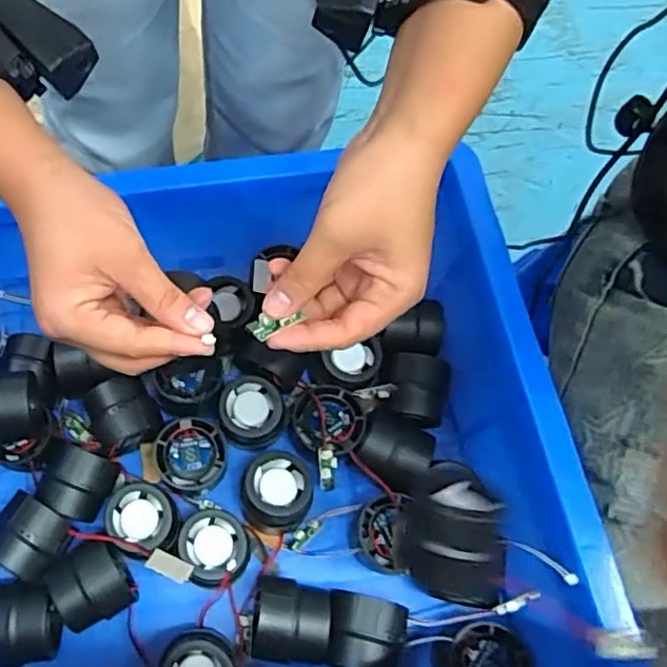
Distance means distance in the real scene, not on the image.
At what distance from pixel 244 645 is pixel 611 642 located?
0.740 ft

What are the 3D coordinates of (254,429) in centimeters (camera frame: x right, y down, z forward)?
(-6.3, 7.3, 47.2)

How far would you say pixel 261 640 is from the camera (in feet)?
1.309

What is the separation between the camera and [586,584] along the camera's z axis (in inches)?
15.19

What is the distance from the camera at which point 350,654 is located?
41.7 cm

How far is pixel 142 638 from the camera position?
42.1cm

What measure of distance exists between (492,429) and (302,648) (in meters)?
0.199

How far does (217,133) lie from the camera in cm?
69.2

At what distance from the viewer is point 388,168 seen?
0.993 ft

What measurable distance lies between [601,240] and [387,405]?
20.7 centimetres

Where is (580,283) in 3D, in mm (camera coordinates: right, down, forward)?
(182, -37, 531)

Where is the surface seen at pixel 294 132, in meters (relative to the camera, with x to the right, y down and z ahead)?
(-0.046, -0.205, 0.650)

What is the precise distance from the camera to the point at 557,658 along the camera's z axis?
427mm

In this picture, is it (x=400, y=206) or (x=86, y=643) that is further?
(x=86, y=643)

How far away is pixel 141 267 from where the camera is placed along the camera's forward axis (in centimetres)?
29.1

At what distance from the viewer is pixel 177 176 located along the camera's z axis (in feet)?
1.464

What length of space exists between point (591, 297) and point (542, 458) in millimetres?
153

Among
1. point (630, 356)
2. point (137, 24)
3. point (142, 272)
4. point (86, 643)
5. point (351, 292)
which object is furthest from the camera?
point (137, 24)

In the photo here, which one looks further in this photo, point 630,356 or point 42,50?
point 630,356

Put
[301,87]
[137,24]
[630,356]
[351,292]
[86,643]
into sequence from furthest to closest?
[301,87] > [137,24] > [630,356] > [86,643] > [351,292]

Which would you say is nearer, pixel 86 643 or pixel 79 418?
pixel 86 643

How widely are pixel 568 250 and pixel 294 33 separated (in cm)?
29.7

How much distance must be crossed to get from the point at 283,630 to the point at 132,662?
0.117m
